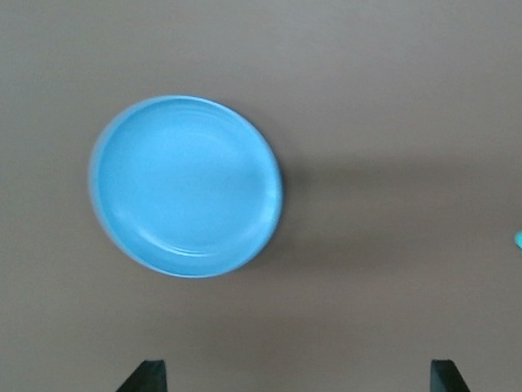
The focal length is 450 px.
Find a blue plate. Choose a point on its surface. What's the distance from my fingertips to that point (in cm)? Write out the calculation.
Where the fingertips would meet: at (299, 369), depth ≈ 16.4 cm
Blue plate: at (184, 177), depth ≈ 48.5 cm
Ahead = object depth - fingertip depth = 48.5 - 16.4 = 32.1 cm
Right of the fingertips ≈ -14.6 cm
Down from the fingertips ≈ -8.7 cm
Distance = √(ahead² + right² + down²) = √(32.1² + (-14.6)² + (-8.7)²) = 36.3 cm
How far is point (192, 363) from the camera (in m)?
0.55
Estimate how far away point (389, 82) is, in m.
0.47
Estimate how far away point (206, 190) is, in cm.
48.8
